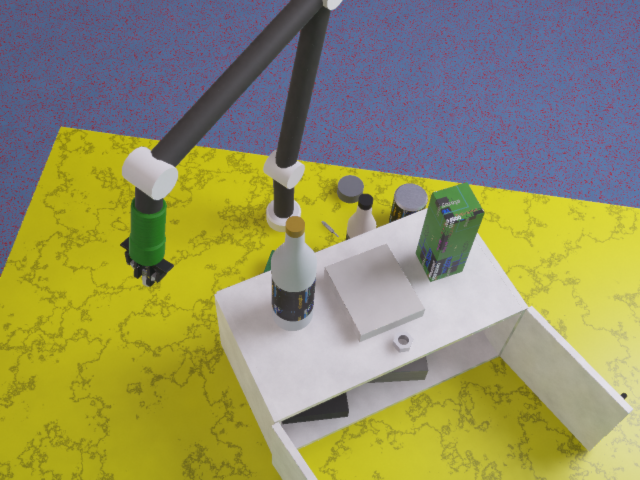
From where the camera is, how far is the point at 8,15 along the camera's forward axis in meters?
3.349

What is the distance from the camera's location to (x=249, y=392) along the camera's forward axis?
62.30 inches

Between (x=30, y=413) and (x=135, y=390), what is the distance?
0.206 m

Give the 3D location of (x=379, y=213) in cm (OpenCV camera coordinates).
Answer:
(13.8, -6.1, 191.3)

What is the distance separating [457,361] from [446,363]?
24 millimetres

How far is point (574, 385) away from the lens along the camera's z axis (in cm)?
154.9

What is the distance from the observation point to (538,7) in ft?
11.500

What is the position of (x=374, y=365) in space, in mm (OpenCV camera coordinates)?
(97, 224, 1477)

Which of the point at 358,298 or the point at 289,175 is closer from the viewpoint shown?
the point at 358,298

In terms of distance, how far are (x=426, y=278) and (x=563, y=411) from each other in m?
0.389

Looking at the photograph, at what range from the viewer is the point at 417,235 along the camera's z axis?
162.6cm

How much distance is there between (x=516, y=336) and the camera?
5.358ft

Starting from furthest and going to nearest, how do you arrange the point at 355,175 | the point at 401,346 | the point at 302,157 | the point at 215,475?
the point at 302,157 → the point at 355,175 → the point at 215,475 → the point at 401,346

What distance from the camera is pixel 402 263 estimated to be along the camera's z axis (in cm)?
159.1

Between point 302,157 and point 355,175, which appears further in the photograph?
point 302,157

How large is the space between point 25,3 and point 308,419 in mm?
2502

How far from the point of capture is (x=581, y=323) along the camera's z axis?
178.6 centimetres
